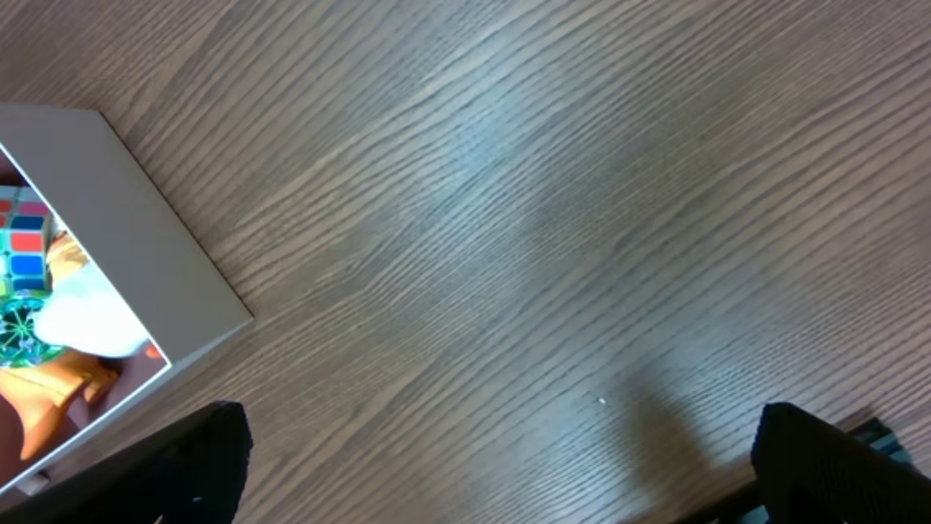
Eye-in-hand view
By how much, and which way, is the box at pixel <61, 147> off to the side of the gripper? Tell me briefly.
Close to 27.7 cm left.
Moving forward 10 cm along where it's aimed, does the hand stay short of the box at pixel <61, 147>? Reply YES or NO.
YES
